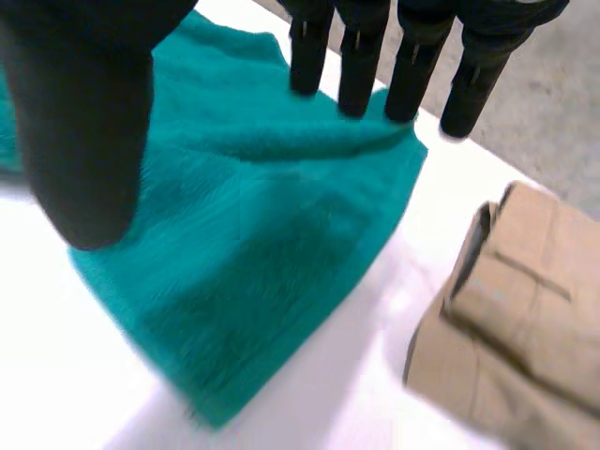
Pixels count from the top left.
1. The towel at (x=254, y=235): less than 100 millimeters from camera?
no
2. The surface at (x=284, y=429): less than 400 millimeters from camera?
yes
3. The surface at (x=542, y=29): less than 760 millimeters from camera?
yes
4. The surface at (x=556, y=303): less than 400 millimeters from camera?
yes
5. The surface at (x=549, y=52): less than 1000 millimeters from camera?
yes
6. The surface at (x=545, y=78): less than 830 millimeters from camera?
yes
